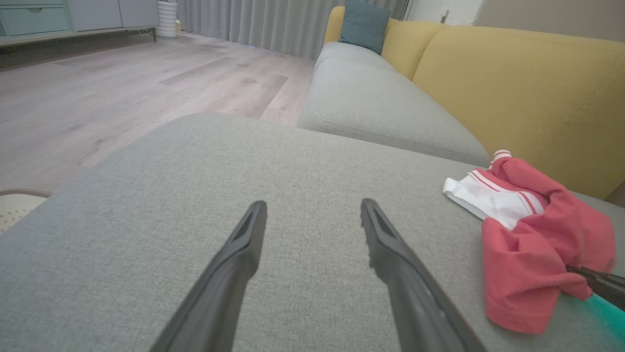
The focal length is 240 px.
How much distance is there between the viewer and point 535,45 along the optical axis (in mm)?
659

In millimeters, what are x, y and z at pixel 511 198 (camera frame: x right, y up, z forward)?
(244, -14, 284)

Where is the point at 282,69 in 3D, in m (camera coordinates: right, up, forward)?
(-0.314, 1.243, 2.509)

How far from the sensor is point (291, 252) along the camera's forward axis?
21.8 cm

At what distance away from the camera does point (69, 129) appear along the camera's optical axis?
3.048ft

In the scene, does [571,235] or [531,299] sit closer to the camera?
[531,299]

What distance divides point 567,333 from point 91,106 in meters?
1.686

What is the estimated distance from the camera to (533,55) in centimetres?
64.9

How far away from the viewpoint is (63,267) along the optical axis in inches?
6.95

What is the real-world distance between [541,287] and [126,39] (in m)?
3.339

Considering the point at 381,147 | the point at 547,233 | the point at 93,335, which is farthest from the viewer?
the point at 381,147

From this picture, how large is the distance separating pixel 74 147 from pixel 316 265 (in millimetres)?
1116

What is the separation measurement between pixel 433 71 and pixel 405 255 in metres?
1.452

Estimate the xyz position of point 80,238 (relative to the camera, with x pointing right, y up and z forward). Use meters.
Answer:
(-0.200, -0.045, 0.197)

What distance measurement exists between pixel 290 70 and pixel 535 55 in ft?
7.423

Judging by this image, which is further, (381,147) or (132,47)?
(132,47)

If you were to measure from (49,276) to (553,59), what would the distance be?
3.321 feet

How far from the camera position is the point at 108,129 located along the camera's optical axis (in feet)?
3.233

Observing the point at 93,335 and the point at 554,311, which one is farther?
the point at 554,311

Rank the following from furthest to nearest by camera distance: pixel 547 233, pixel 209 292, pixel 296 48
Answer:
pixel 296 48 > pixel 547 233 > pixel 209 292

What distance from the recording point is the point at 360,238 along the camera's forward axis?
24.4cm

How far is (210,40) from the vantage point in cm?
312.7

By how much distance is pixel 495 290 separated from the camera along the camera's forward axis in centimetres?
19.8
